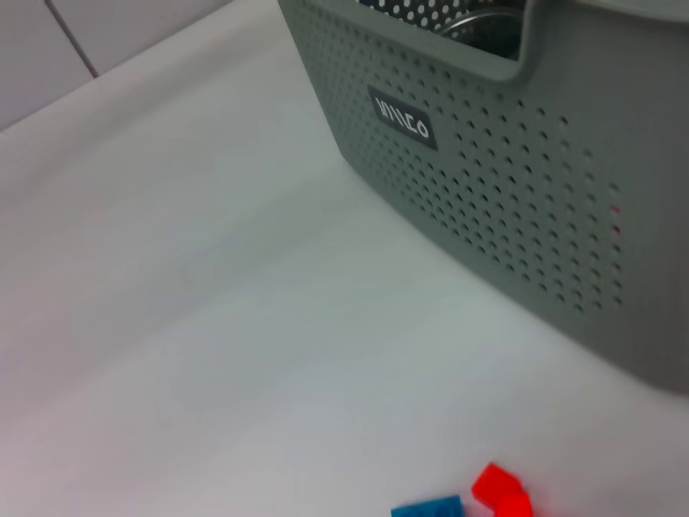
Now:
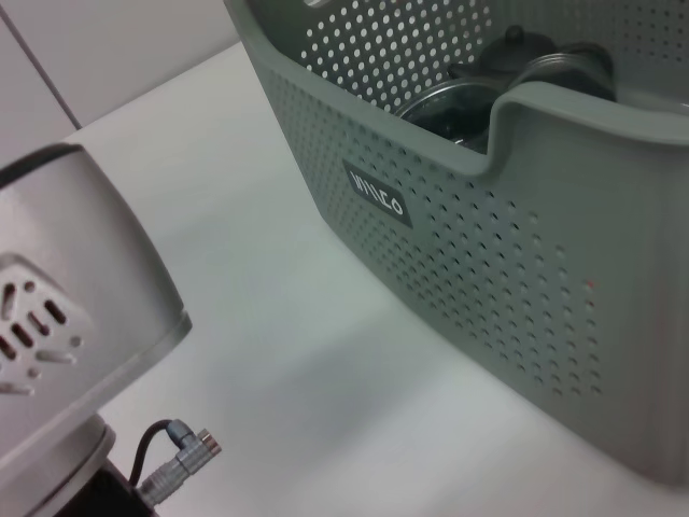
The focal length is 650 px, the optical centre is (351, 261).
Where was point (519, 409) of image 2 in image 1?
[538, 331]
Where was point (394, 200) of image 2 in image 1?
[420, 123]
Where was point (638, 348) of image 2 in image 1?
[662, 250]
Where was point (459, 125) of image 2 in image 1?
hidden
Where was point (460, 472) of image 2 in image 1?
[480, 388]
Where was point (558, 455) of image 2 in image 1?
[576, 371]
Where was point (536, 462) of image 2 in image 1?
[555, 378]
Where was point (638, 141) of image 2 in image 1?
[672, 24]
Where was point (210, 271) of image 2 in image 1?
[233, 209]
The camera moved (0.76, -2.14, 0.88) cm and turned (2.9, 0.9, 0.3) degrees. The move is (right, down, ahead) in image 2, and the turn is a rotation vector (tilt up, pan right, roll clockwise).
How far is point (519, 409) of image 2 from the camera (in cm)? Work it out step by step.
In image 1: (538, 331)
Lens distortion: small
Corrected for the turn = (538, 331) rotated by (-2.9, -0.9, -0.3) degrees = (529, 363)
Parallax in y = 363 − 409 = -46 px
Pixels from centre = 363 − 261 = 102 px
Depth = (focal length × move down − pixels from centre × move ahead) ÷ parallax = (650 × (-2.14) − 102 × 0.88) ÷ (-46) = (-1391 − 89.76) ÷ (-46) = -1480.76 ÷ (-46) = 32.2 cm
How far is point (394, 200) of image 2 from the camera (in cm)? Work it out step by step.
In image 1: (420, 123)
Lens distortion: small
Corrected for the turn = (420, 123) rotated by (-2.9, -0.9, -0.3) degrees = (408, 157)
Parallax in y = 157 − 200 = -43 px
Pixels from centre = 157 − 261 = -104 px
Depth = (focal length × move down − pixels from centre × move ahead) ÷ parallax = (650 × (-2.14) − (-104) × 0.88) ÷ (-43) = (-1391 − (-91.52)) ÷ (-43) = -1299.48 ÷ (-43) = 30.2 cm
